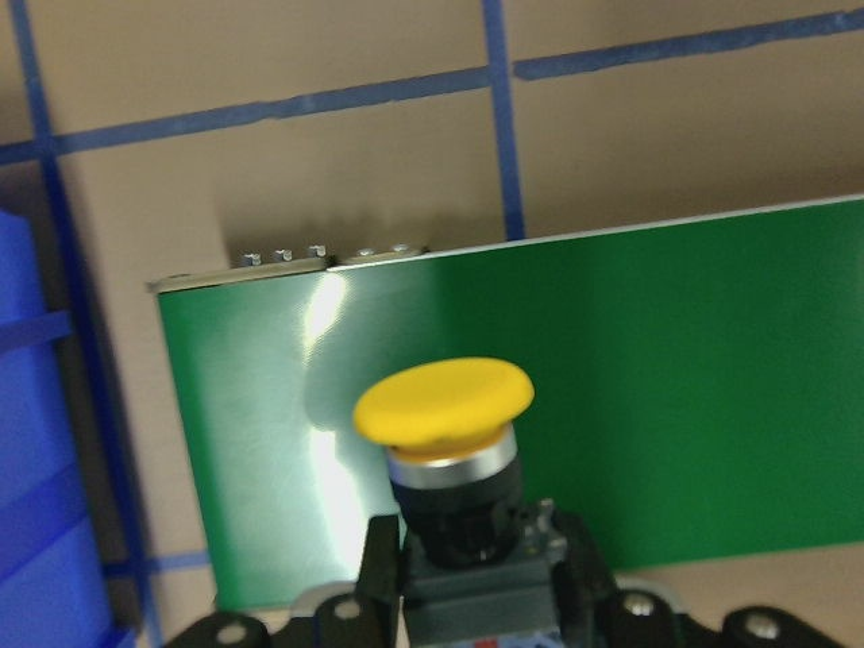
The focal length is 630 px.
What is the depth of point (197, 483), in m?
0.286
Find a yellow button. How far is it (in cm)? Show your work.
Pixel: (448, 408)
Edges: (356, 423), (532, 394)
Apparent size = √((532 - 356)² + (423 - 394)²) = 178 px
Real size ≈ 4.1 cm
Distance from the camera = focal length × real size / apparent size = 630 × 4.1 / 178 = 14.5 cm
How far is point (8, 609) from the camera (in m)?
0.294
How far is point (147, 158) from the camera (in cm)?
33.0
